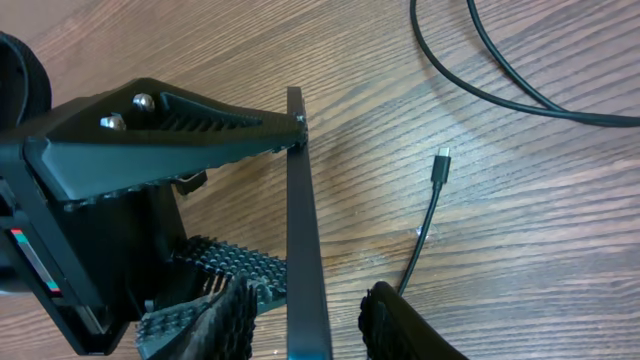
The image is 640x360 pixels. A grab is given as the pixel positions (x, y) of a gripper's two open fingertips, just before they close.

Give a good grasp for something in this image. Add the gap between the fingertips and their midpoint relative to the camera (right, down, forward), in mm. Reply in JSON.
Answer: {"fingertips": [[447, 100], [470, 73]], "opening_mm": 27, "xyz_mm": [110, -71, 250]}

